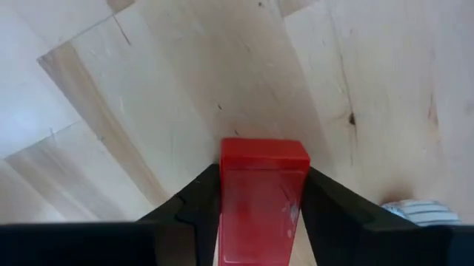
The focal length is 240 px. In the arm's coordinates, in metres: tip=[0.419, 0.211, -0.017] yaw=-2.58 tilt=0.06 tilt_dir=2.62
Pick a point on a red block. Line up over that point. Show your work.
Red block: at (263, 195)
Spot straight below the gripper: (261, 175)
Gap right in the image ~ -0.002 m
Gap up in the image ~ 0.006 m (measured parallel to the ground, though from here the point appears below the landing spot)
Image right, in the arm's axes = (cos(yaw), sin(yaw)) = (cos(-2.58), sin(-2.58)) = (-0.846, -0.533)
Image up, in the arm's axes = (-sin(yaw), cos(yaw)) = (0.533, -0.846)
Move = gap right * image right + gap up * image up = -0.002 * (-0.846, -0.533) + 0.006 * (0.533, -0.846) = (0.005, -0.004) m
New position = tip + move = (0.419, 0.211) + (0.005, -0.004) = (0.424, 0.207) m
Length of the move = sqrt(0.005**2 + (-0.004)**2) = 0.006 m
Lined up already (within 0.02 m)? 0.006 < 0.02, so yes
